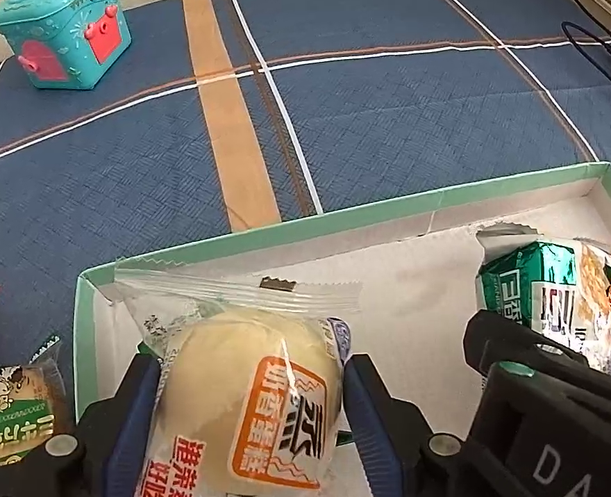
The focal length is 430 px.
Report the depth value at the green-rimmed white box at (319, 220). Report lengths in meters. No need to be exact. 0.19 m, roughly.
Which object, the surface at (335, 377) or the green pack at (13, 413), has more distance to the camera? That's the green pack at (13, 413).
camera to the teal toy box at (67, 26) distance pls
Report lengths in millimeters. Approximately 230 mm.
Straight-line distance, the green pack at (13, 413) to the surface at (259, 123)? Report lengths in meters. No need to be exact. My estimate is 0.21 m.
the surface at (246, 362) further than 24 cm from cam No
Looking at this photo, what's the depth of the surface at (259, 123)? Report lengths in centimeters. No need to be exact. I'd estimate 25 cm.
